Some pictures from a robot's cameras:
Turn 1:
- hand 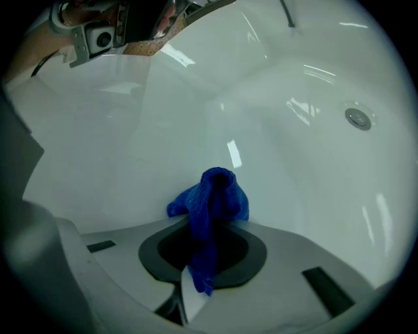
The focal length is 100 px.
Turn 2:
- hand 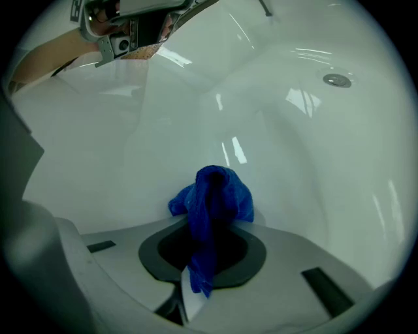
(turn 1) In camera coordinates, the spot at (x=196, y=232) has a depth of 85 millimeters.
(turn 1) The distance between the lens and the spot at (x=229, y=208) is 98 millimeters.
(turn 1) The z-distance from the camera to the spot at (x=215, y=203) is 100 millimeters.
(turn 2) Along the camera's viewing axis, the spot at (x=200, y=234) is 84 millimeters out.
